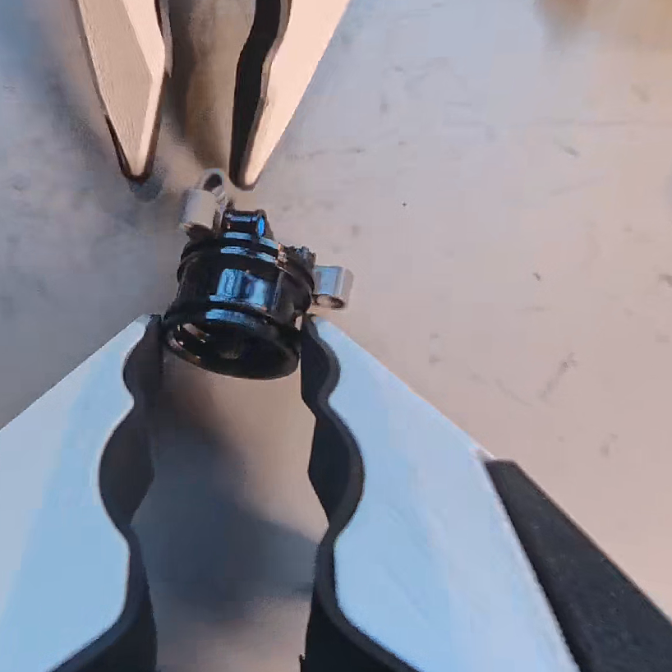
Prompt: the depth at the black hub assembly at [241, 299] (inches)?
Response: Approximately 5.1 inches.

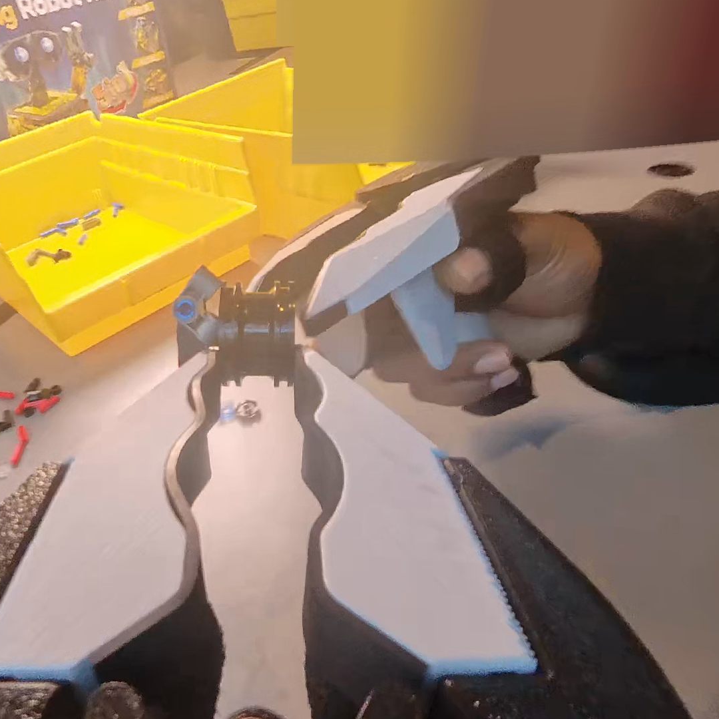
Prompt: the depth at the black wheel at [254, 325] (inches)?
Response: Approximately 5.4 inches.

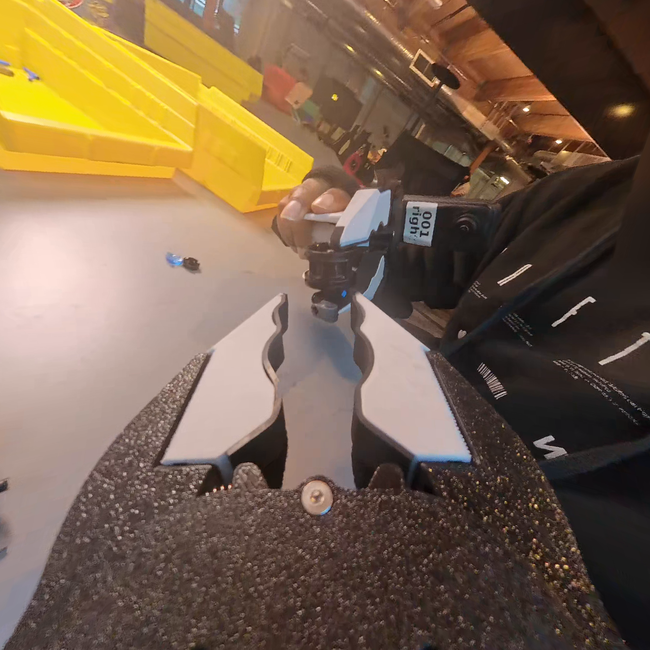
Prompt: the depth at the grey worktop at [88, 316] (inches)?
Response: Approximately 7.3 inches.

